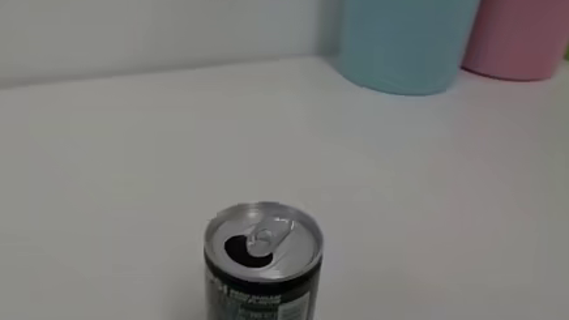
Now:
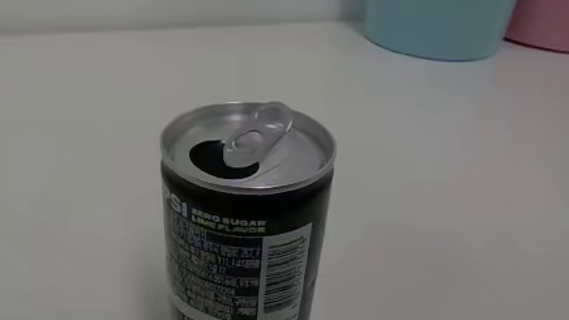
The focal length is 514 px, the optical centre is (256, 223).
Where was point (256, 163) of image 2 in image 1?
[271, 254]
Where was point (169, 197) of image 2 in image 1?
[212, 279]
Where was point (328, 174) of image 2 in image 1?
[319, 260]
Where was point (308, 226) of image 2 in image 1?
[307, 293]
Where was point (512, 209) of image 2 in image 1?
[463, 238]
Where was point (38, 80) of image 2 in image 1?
[56, 132]
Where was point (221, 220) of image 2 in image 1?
[250, 297]
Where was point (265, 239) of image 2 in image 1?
[280, 306]
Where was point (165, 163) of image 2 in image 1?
[208, 256]
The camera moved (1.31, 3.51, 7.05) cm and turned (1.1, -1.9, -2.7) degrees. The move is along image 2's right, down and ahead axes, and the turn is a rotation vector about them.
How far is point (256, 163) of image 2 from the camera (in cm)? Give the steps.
Same point in image 1: (271, 254)
Lens distortion: small
Without the rotation = (271, 254) rotated by (-1.1, 1.9, 2.7) degrees = (286, 265)
Parallax in y = 265 - 163 = 102 px
Pixels from centre = 265 - 223 = 42 px
Depth = (focal length * move down - pixels from centre * move ahead) / parallax = (514 * 3.51 - 42 * 7.05) / 102 = (1804.14 - 296.1) / 102 = 1508.04 / 102 = 14.8 cm
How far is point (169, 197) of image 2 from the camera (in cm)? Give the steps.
Same point in image 1: (212, 279)
Lens distortion: small
Without the rotation = (212, 279) rotated by (-1.1, 1.9, 2.7) degrees = (226, 287)
Parallax in y = 287 - 197 = 90 px
Pixels from centre = 287 - 223 = 64 px
Depth = (focal length * move down - pixels from centre * move ahead) / parallax = (514 * 3.51 - 64 * 7.05) / 90 = (1804.14 - 451.2) / 90 = 1352.94 / 90 = 15.0 cm
